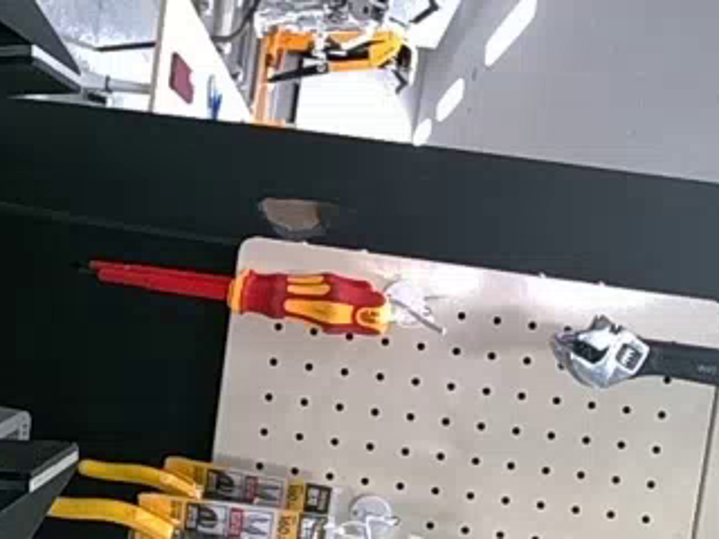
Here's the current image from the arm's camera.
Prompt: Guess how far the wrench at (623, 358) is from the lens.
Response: The camera is 0.319 m from the wrench at (623, 358).

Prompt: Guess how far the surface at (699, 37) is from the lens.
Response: The camera is 2.053 m from the surface at (699, 37).

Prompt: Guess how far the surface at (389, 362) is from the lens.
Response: The camera is 0.398 m from the surface at (389, 362).

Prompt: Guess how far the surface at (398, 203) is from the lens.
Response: The camera is 0.440 m from the surface at (398, 203).

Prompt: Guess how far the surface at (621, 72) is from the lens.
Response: The camera is 2.152 m from the surface at (621, 72).

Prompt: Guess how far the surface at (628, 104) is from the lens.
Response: The camera is 2.145 m from the surface at (628, 104).

